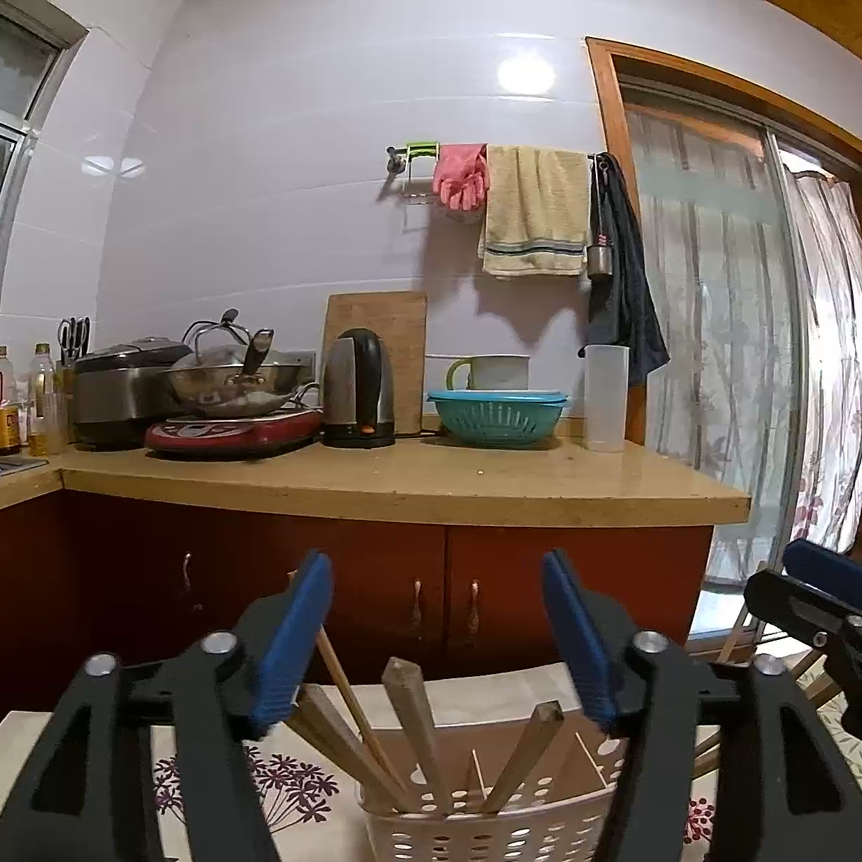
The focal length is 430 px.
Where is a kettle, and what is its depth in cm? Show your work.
Pixel: (360, 388)
Opposite edges: (323, 388), (392, 388)
Apparent size = 392 - 323 = 69 px
Real size ~ 13.8 cm
Depth = focal length * real size / apparent size = 430 * 13.8 / 69 = 86.0 cm
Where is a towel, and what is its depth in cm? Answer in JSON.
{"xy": [535, 209], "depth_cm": 88.4}
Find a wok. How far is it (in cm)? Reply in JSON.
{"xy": [235, 381], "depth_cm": 70.7}
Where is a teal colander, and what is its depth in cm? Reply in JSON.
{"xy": [497, 417], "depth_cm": 80.1}
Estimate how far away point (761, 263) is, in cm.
108.9
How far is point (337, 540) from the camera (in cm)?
54.4
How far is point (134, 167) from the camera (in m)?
1.035
